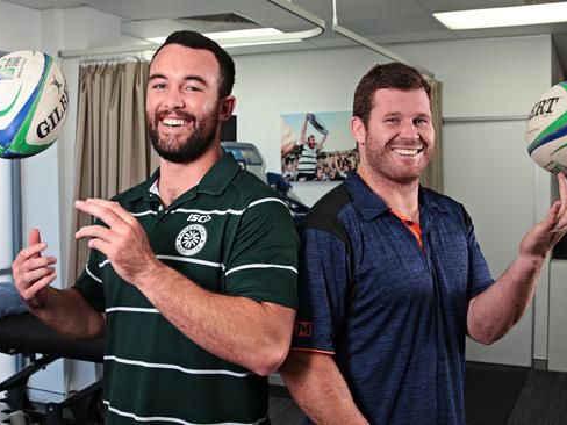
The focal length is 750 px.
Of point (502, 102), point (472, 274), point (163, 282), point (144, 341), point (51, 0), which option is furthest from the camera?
point (502, 102)

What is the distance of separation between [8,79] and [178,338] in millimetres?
941

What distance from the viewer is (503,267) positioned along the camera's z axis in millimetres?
6124

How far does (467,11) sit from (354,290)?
12.8 ft

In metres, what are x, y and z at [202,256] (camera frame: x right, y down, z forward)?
(-0.15, 0.08, 1.43)

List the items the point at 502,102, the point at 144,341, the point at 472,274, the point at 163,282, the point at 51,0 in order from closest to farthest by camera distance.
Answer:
the point at 163,282, the point at 144,341, the point at 472,274, the point at 51,0, the point at 502,102

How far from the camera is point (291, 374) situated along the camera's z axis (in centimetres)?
157

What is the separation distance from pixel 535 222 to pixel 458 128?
0.99 metres

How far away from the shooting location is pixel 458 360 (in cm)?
167

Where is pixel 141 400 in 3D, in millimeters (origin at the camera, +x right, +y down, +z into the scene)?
(-272, 360, 1449)

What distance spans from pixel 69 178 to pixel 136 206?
3623 mm

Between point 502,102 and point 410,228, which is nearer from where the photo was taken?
point 410,228

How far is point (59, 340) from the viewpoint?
3501 millimetres

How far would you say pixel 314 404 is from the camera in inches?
60.3

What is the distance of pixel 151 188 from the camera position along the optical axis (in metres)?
1.63

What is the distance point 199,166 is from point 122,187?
298 cm

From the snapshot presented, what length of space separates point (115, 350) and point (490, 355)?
5.16 metres

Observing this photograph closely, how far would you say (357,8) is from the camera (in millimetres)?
4899

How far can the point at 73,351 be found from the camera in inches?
136

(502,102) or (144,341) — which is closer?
(144,341)

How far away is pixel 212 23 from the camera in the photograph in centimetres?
563

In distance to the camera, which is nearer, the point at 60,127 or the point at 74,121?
the point at 60,127

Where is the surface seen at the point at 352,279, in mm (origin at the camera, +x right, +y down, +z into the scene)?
(146, 141, 1582)
